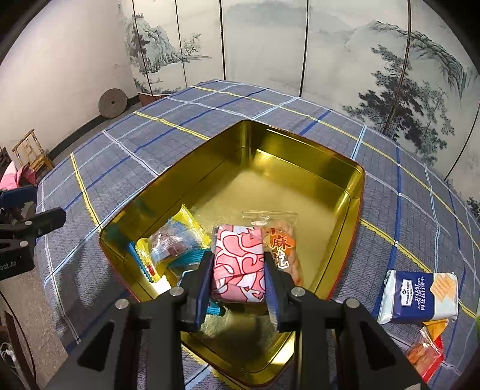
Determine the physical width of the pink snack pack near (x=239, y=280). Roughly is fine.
3 cm
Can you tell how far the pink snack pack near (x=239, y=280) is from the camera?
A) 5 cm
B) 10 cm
B
